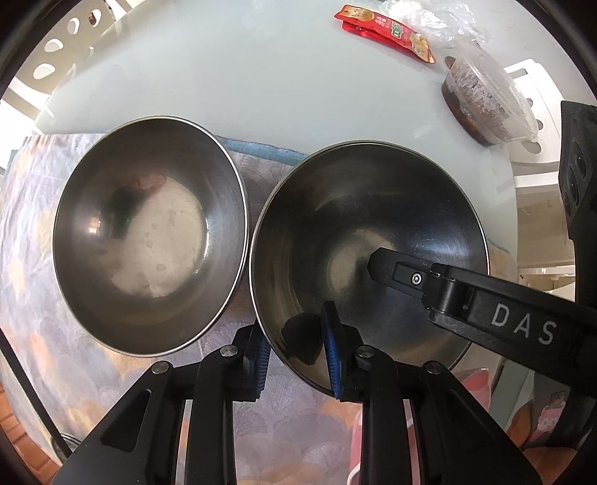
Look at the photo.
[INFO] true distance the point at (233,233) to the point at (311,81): 16.5 cm
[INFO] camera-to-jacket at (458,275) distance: jacket not visible
